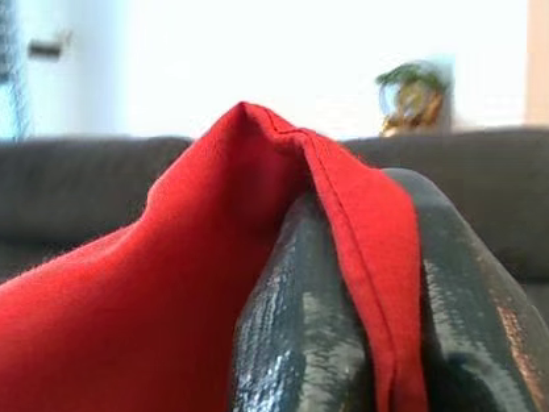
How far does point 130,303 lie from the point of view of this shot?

approx. 0.074 m

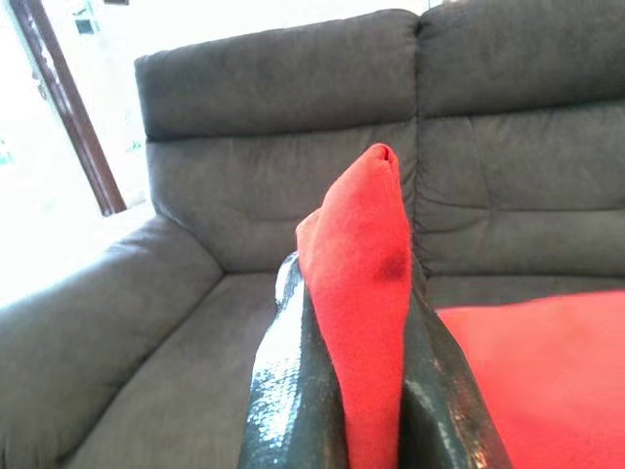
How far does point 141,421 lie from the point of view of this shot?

approx. 0.560 m

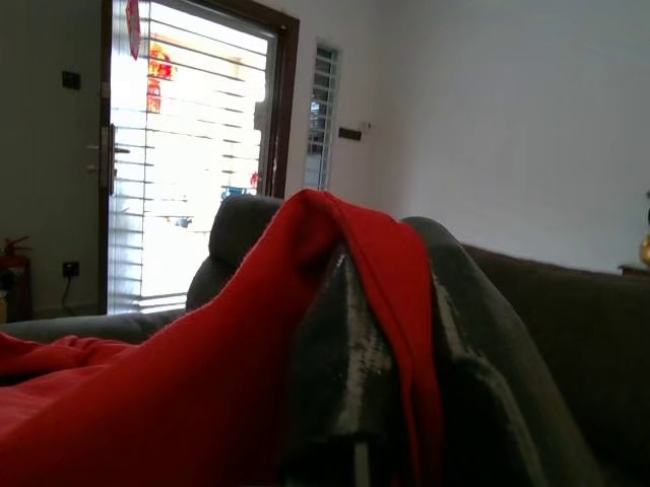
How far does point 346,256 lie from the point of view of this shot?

approx. 0.068 m

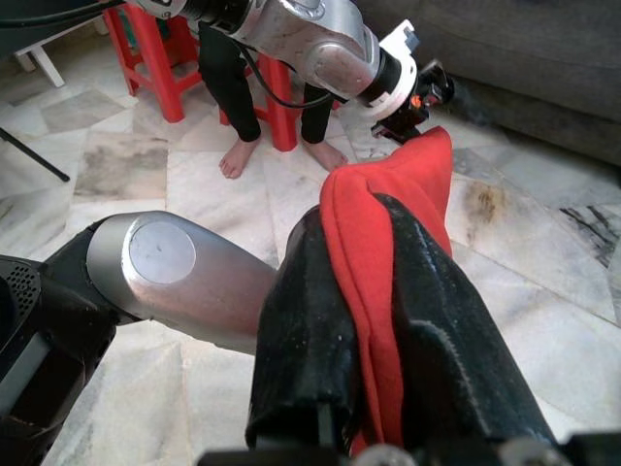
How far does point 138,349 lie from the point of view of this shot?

approx. 0.926 m

